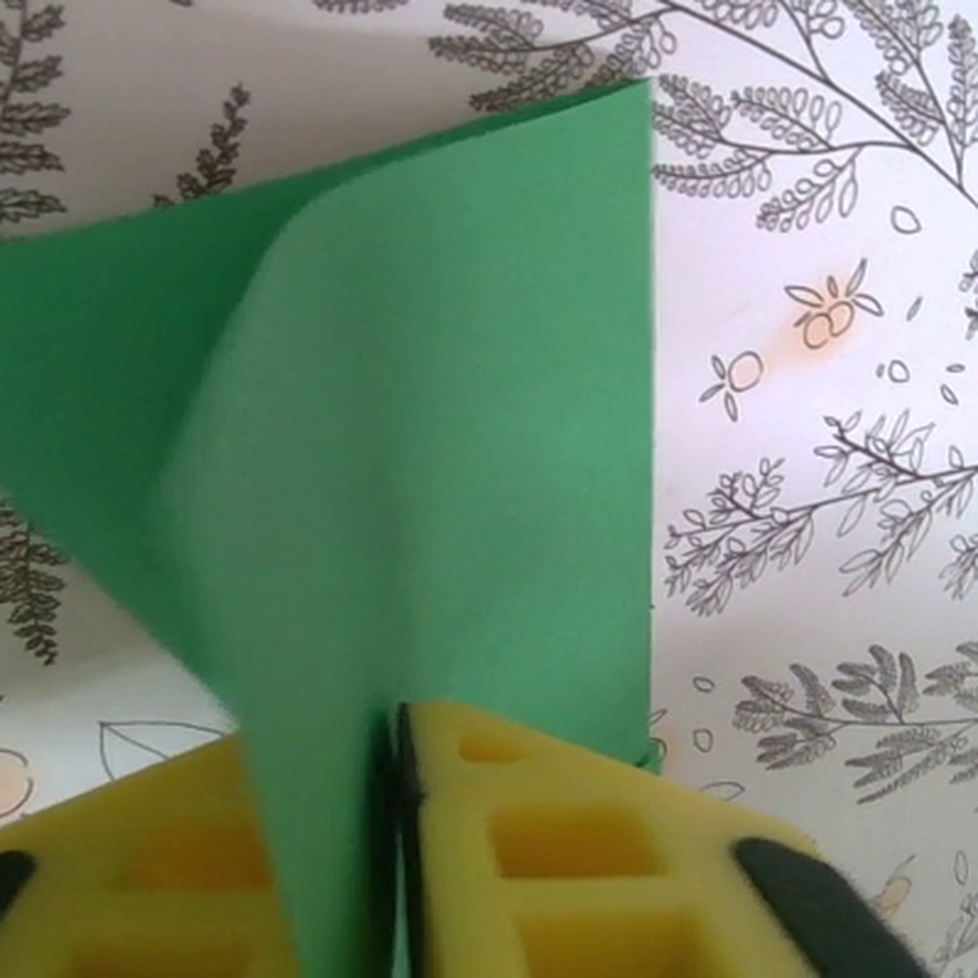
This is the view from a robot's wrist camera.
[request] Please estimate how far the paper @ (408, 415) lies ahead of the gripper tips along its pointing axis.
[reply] About 18 millimeters.
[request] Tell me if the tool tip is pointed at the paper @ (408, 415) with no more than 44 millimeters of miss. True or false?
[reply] True.
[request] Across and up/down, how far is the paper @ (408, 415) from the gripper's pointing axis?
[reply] 2 millimeters right, 26 millimeters up.
